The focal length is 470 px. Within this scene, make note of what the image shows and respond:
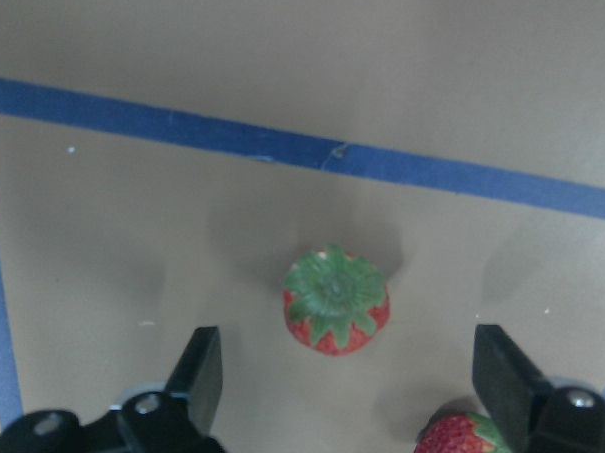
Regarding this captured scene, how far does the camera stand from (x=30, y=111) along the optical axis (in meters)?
0.124

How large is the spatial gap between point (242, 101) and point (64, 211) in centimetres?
6.3

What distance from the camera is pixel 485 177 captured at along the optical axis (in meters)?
0.137

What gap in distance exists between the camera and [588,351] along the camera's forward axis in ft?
0.582

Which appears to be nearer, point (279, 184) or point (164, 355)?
point (279, 184)

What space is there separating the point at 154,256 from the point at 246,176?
41mm

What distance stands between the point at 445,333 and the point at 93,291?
123 millimetres

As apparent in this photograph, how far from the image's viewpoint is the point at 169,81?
0.121 metres

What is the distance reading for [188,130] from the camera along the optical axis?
0.128 m

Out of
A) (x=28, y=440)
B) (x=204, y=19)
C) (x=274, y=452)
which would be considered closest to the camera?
(x=28, y=440)

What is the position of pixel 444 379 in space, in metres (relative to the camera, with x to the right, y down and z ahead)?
(0.056, 0.060, 0.183)

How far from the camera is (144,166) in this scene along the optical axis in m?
0.133

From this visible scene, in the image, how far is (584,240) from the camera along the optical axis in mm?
150

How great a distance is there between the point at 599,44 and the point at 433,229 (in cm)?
6.5

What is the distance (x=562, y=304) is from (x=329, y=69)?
4.64 inches

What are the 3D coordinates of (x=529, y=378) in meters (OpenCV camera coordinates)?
(0.054, 0.036, 0.110)

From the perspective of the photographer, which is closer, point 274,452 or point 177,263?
point 177,263

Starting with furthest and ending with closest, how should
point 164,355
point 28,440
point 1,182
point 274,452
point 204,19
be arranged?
point 274,452, point 164,355, point 1,182, point 204,19, point 28,440

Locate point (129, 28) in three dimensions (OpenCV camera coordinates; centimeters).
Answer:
(-4.2, -4.8, 11.4)

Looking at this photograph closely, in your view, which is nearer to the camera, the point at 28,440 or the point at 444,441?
the point at 28,440

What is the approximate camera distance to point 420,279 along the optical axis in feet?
0.514

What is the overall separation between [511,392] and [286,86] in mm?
96

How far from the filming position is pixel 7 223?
0.463 feet
